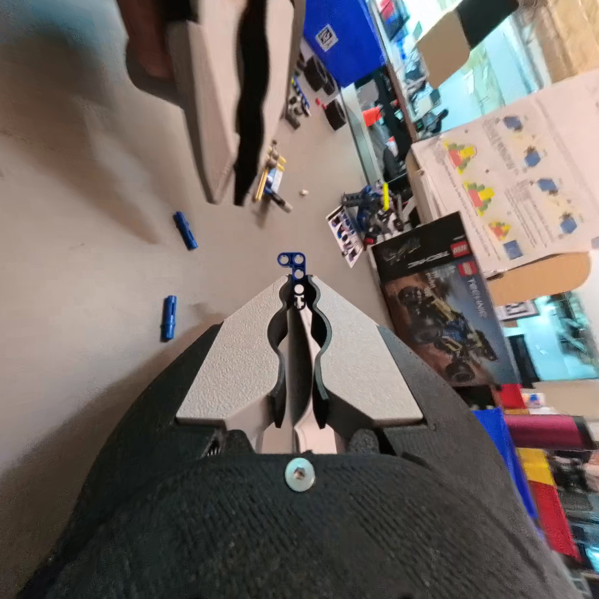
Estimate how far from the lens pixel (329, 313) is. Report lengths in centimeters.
From the lens, pixel (329, 313) is about 10.1 centimetres away.
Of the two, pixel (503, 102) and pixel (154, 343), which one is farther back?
As for pixel (503, 102) and pixel (154, 343), the farther away is pixel (503, 102).
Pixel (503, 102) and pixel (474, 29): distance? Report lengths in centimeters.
The 3D distance between pixel (503, 102) and pixel (474, 29) comes to 509.1 centimetres.
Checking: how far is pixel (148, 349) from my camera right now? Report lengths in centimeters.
From the viewpoint of this photo, pixel (148, 349) is 12.6 centimetres away.
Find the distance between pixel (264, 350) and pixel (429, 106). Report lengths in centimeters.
Going straight from pixel (264, 350) to pixel (429, 106) covers 662.8 centimetres.
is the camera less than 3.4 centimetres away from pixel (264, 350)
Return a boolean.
False
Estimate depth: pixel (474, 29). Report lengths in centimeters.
Pixel (474, 29) has a depth from the camera of 141.1 centimetres.
